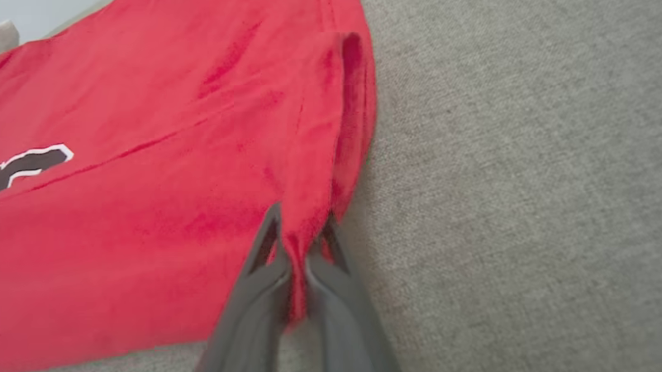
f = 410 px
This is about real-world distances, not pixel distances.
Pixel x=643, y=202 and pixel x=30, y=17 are six hundred eighty-nine millimetres apart.
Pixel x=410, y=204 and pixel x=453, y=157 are nineteen millimetres apart.
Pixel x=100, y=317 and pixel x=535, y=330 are one hundred thirty-one millimetres apart.
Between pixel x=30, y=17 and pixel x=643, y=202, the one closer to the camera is pixel x=643, y=202.
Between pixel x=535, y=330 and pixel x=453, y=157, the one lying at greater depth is pixel x=453, y=157.
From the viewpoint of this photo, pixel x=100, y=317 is one hundred thirty-one millimetres away.
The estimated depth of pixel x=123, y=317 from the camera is one hundred twenty-eight millimetres.
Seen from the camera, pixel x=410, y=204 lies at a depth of one hundred fourteen millimetres.
